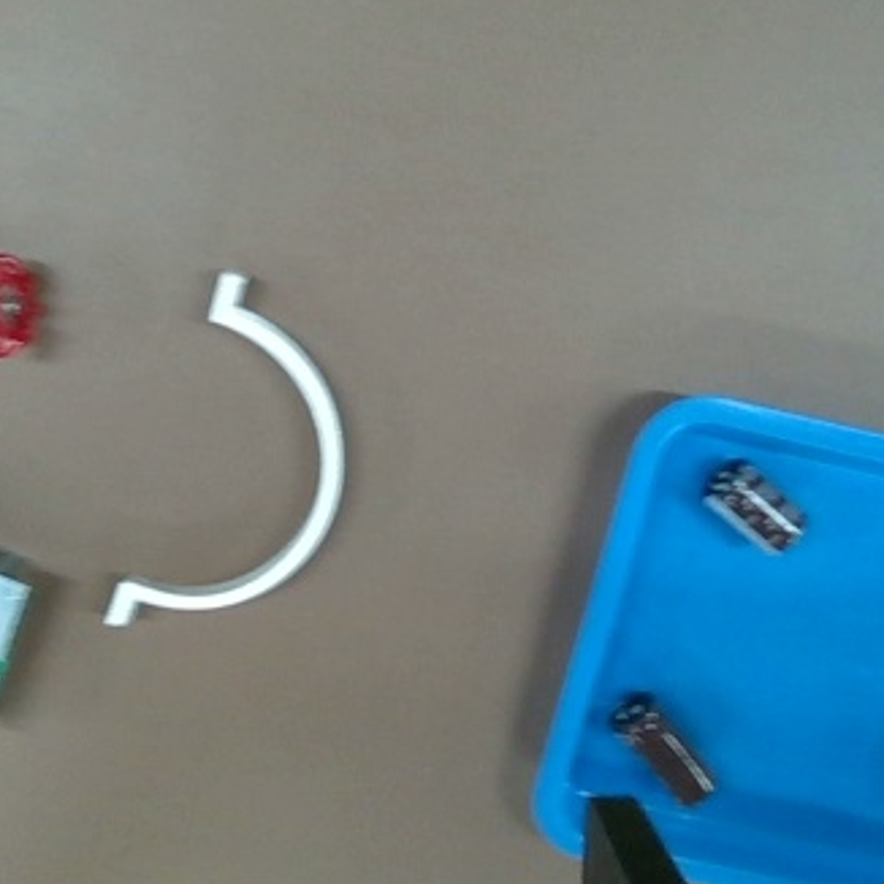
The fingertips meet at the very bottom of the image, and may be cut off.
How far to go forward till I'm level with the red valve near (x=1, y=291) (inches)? ~14 in.
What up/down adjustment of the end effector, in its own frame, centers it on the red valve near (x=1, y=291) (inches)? Up: 4 in.
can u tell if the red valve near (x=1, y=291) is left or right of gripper Left.
